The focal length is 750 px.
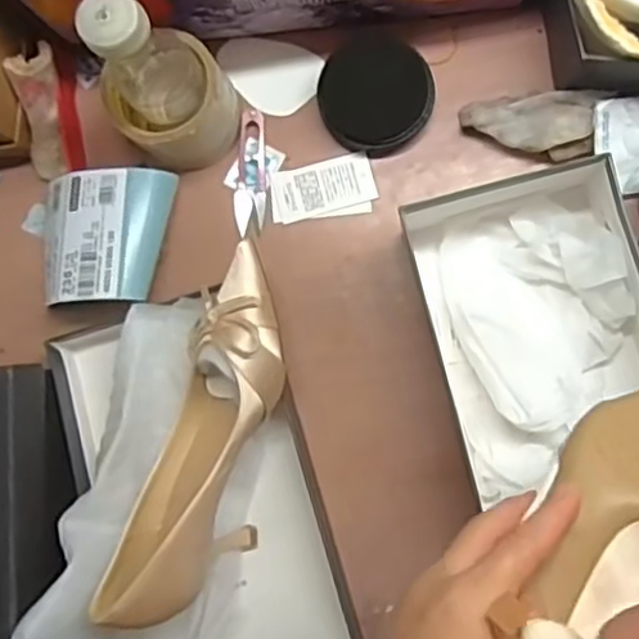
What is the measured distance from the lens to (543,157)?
58.6 cm

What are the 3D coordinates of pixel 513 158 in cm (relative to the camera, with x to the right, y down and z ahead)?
(16.1, -13.3, 59.7)

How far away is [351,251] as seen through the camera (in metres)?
0.611

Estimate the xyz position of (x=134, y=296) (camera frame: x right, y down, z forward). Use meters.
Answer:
(-0.136, -0.021, 0.593)

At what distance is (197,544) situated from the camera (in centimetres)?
54.3

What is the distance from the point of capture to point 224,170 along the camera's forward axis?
24.59 inches

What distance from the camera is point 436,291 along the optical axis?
584 millimetres

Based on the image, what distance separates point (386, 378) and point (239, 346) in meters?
0.127

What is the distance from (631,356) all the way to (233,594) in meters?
0.348

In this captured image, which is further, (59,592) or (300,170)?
(300,170)

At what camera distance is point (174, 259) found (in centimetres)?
61.7

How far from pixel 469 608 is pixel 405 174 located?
0.365m

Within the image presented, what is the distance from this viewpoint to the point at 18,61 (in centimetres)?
59.2

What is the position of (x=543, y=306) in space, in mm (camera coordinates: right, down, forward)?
(170, -11, 559)

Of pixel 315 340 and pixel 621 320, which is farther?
pixel 315 340

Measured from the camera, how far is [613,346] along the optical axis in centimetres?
55.7

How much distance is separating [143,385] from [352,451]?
6.44 inches

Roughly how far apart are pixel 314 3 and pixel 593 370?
0.356 meters

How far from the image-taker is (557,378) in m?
0.539

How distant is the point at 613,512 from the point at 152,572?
299 mm
